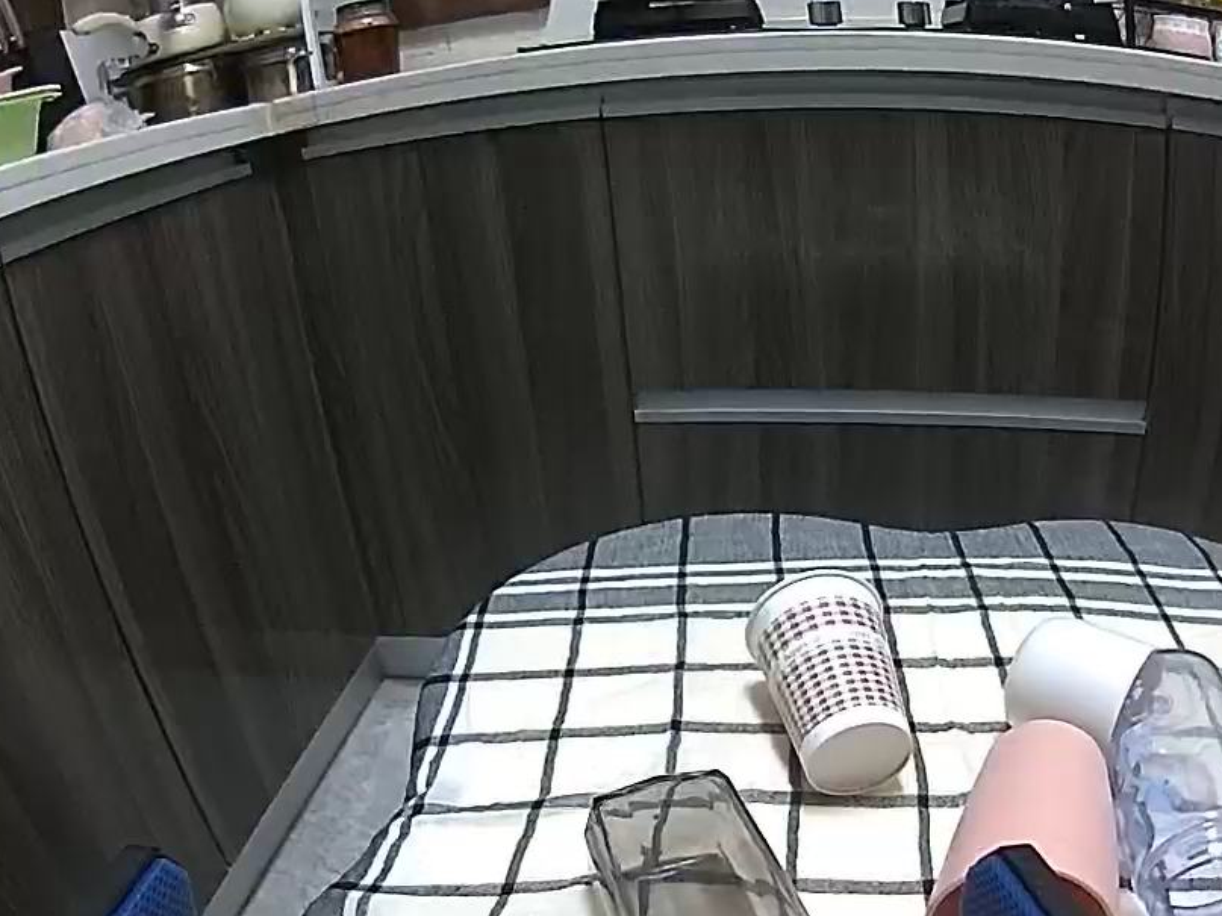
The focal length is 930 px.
If a scanner swept across the photo starting from its left edge, which would it reach first, the pink cup at <1038, 789> or the dotted paper cup at <818, 632>?
the dotted paper cup
Would the dotted paper cup at <818, 632> have a smaller row number than the pink cup at <1038, 789> in an image array where row 0 is the top?
yes
Were this image turned on its side counterclockwise, would the dotted paper cup at <818, 632> be shown below or above the pink cup at <1038, 789>?
below
